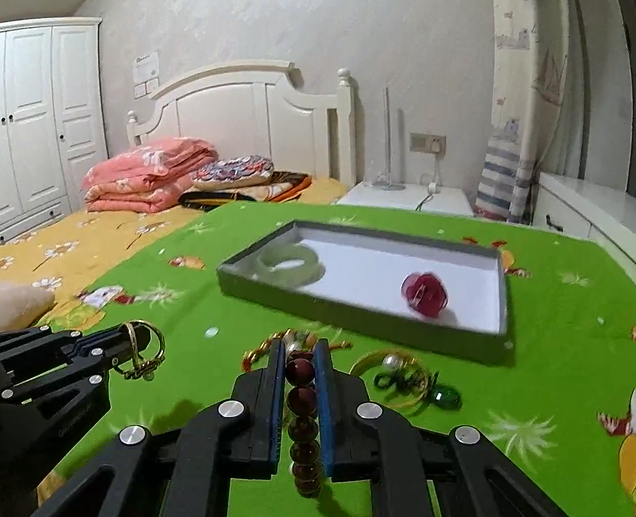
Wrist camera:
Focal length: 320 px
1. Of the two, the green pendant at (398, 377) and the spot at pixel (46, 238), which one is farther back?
spot at pixel (46, 238)
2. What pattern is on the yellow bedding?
White flowers with dark stems
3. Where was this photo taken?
It was taken in a bedroom, beside a bed.
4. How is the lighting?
The room is evenly and fairly brightly lit.
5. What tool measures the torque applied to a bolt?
A torque wrench
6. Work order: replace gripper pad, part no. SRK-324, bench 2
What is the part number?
SRK-324
